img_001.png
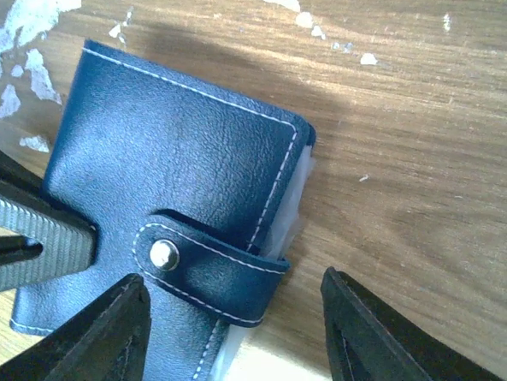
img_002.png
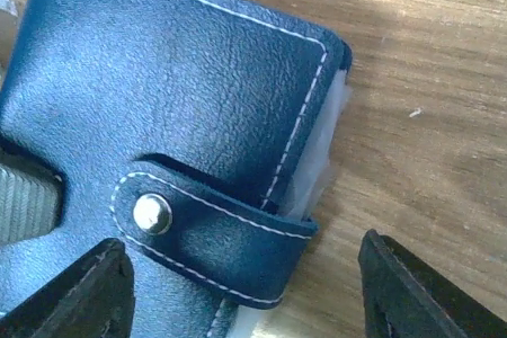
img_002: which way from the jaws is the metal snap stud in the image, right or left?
left
